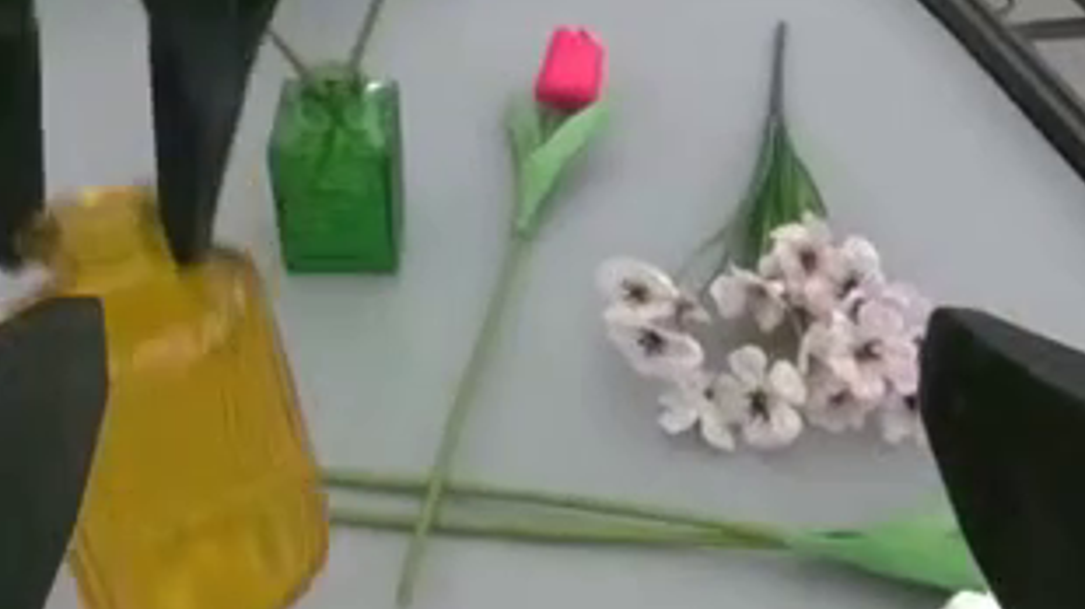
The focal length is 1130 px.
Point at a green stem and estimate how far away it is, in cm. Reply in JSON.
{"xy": [519, 243], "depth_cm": 50.5}
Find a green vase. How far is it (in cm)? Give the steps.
Location: (337, 145)
Edges: (336, 75), (336, 271)
Size in pixels = 271 - 75 = 196 px
True size ≈ 8.7 cm
Depth = focal length * true size / size in pixels = 1130 * 8.7 / 196 = 50.2 cm
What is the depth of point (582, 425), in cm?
43.1
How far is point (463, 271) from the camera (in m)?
0.497
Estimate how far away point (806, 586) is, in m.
0.375
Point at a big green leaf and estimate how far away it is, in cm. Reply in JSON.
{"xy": [540, 166], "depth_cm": 52.8}
